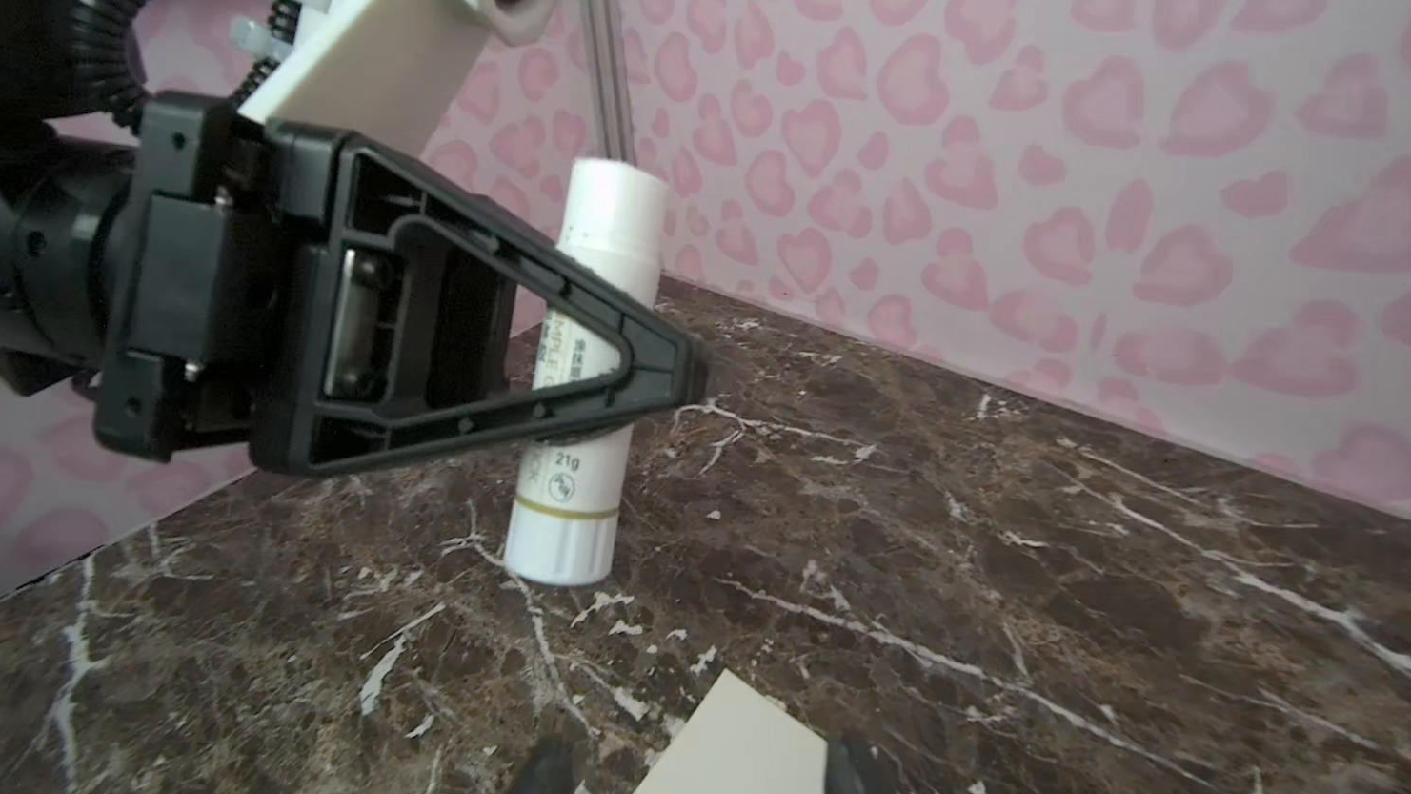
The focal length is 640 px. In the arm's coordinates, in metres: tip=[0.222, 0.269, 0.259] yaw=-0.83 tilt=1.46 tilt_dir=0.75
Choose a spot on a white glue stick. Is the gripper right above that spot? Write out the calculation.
White glue stick: at (569, 487)
Going straight down, the gripper lands: below the image
Gap right in the image ≈ -0.026 m
Gap up in the image ≈ 0.053 m
Image right, in the arm's axes = (cos(yaw), sin(yaw)) = (cos(-0.83), sin(-0.83)) = (0.675, -0.738)
Image up, in the arm's axes = (-sin(yaw), cos(yaw)) = (0.738, 0.675)
Move = gap right * image right + gap up * image up = -0.026 * (0.675, -0.738) + 0.053 * (0.738, 0.675) = (0.022, 0.055) m
New position = tip + move = (0.222, 0.269) + (0.022, 0.055) = (0.244, 0.324) m
Distance to move = sqrt(0.022^2 + 0.055^2) = 0.059 m
Lined up (within 0.02 m)? 0.059 >= 0.02, so no
